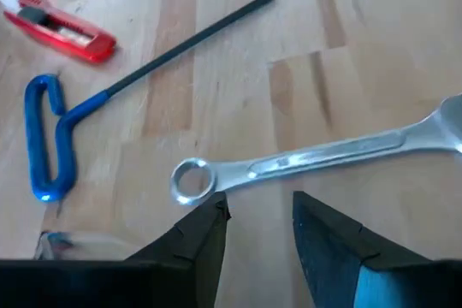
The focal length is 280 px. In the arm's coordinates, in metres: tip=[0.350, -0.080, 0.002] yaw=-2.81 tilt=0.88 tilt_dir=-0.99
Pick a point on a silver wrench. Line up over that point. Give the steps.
Silver wrench: pixel (329, 154)
Where the gripper would land: (267, 211)
Offset right in the picture ≈ 0.028 m
Offset up in the picture ≈ 0.022 m
Picture right, in the arm's axes = (cos(yaw), sin(yaw)) = (cos(-2.81), sin(-2.81)) = (-0.946, -0.326)
Picture up, in the arm's axes = (-sin(yaw), cos(yaw)) = (0.326, -0.946)
Move = offset right × picture right + offset up × picture up = 0.028 × (-0.946, -0.326) + 0.022 × (0.326, -0.946) = (-0.019, -0.030) m
New position = tip + move = (0.350, -0.080) + (-0.019, -0.030) = (0.331, -0.110) m
Distance to move = √((-0.019)² + (-0.030)²) = 0.036 m
Already lined up (within 0.02 m)? 0.036 ≥ 0.02, so no
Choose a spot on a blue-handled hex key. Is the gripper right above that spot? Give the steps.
Blue-handled hex key: pixel (47, 136)
Where the gripper would land: (267, 211)
Offset right in the picture ≈ -0.141 m
Offset up in the picture ≈ 0.060 m
Picture right, in the arm's axes = (cos(yaw), sin(yaw)) = (cos(-2.81), sin(-2.81)) = (-0.946, -0.326)
Picture up, in the arm's axes = (-sin(yaw), cos(yaw)) = (0.326, -0.946)
Move = offset right × picture right + offset up × picture up = -0.141 × (-0.946, -0.326) + 0.060 × (0.326, -0.946) = (0.153, -0.011) m
New position = tip + move = (0.350, -0.080) + (0.153, -0.011) = (0.503, -0.091) m
Distance to move = √(0.153² + (-0.011)²) = 0.153 m
Lined up (within 0.02 m)? 0.153 ≥ 0.02, so no
